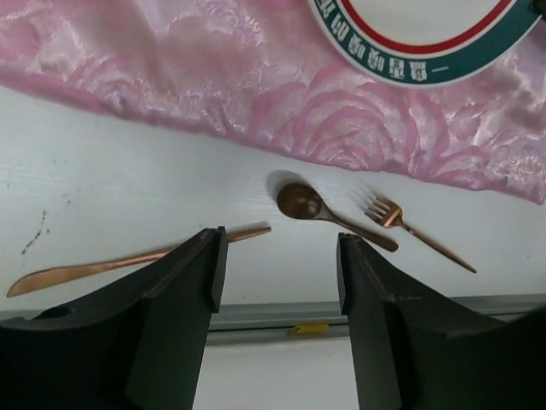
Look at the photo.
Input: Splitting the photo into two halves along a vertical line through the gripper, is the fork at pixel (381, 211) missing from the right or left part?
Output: left
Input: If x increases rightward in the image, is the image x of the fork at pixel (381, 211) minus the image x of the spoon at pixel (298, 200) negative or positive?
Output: positive
